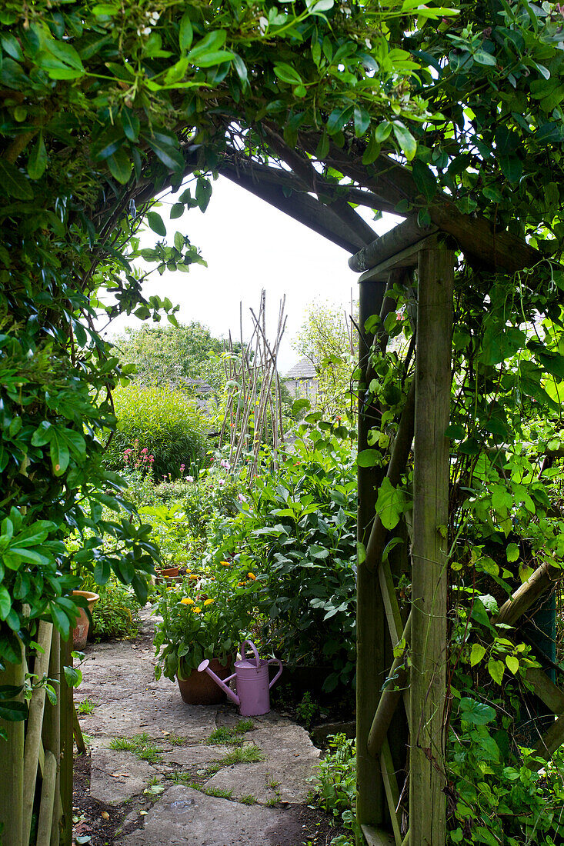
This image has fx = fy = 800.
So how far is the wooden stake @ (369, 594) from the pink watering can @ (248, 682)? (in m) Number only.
1.37

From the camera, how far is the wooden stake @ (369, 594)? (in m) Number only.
2.85

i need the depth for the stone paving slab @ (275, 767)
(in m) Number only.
3.47

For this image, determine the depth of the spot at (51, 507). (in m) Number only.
2.09

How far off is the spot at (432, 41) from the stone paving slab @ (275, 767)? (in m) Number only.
2.88

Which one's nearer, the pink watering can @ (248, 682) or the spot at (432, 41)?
spot at (432, 41)

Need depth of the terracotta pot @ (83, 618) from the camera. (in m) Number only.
4.83

